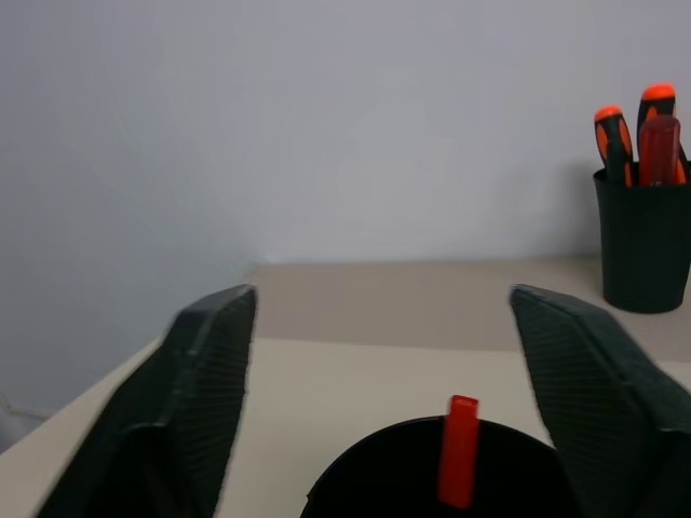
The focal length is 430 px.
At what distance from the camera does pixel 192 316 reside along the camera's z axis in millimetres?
75

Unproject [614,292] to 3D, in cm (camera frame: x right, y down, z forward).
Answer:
(25.1, 3.0, 39.4)

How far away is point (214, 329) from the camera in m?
0.074

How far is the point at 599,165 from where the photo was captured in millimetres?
453

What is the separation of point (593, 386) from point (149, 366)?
0.229 feet

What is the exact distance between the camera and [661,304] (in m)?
0.374

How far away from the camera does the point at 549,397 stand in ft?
0.273

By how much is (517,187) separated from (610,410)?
46.8 centimetres

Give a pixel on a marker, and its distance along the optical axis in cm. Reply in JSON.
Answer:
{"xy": [460, 464], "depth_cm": 15.3}

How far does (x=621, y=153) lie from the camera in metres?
0.365

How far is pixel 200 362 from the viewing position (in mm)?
66

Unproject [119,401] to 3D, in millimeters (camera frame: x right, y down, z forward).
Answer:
(-33, 20, 61)

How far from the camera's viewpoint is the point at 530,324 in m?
0.092
